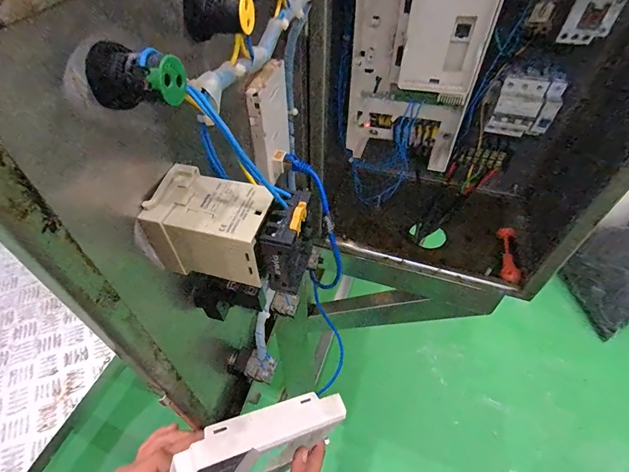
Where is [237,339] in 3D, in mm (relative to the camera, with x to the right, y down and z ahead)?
(-96, 127, 402)

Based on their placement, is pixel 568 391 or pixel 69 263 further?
pixel 568 391

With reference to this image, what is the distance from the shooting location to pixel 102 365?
1.698ft

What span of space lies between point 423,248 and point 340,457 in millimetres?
1086

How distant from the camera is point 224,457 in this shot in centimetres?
24.5

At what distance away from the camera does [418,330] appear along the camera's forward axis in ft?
4.96

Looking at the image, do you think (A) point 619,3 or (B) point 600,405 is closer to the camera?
(A) point 619,3

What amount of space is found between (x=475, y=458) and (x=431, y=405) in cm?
22.0

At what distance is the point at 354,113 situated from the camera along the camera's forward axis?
536 mm

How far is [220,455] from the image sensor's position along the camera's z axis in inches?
9.64

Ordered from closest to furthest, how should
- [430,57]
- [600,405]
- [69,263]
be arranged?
[69,263]
[430,57]
[600,405]

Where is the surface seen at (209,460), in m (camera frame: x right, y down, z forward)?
(-0.079, 0.168, 0.241)

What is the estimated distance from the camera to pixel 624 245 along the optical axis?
5.131 ft

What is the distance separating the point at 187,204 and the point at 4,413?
1.832ft

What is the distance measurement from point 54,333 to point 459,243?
723 millimetres

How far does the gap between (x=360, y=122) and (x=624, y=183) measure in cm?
31.6

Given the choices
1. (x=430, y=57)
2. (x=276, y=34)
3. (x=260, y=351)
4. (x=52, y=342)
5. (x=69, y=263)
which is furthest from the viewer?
(x=52, y=342)

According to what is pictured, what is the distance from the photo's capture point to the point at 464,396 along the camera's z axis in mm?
1411

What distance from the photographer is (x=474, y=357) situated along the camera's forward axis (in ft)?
4.85

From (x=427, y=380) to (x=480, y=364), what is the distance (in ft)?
0.73

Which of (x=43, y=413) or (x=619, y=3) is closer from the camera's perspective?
(x=619, y=3)

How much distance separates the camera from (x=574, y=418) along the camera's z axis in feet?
4.30

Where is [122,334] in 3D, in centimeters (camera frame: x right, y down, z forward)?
(-10.3, 5.3, 17.0)
